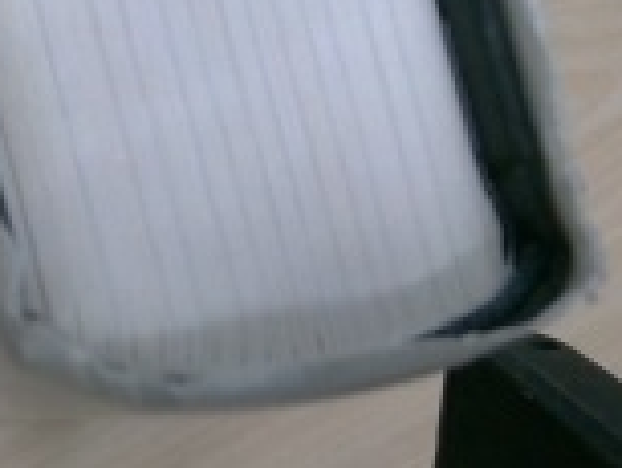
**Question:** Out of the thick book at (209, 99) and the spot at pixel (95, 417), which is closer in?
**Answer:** The thick book at (209, 99).

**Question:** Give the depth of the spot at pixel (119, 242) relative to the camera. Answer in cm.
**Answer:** Around 5.6 cm.

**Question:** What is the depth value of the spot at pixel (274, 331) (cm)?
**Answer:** Around 5.9 cm.

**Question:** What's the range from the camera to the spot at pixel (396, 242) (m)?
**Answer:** Around 0.064 m.

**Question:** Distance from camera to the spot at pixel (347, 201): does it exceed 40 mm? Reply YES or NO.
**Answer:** YES.

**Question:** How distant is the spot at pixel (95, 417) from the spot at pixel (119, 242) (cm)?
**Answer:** Around 21.1 cm.

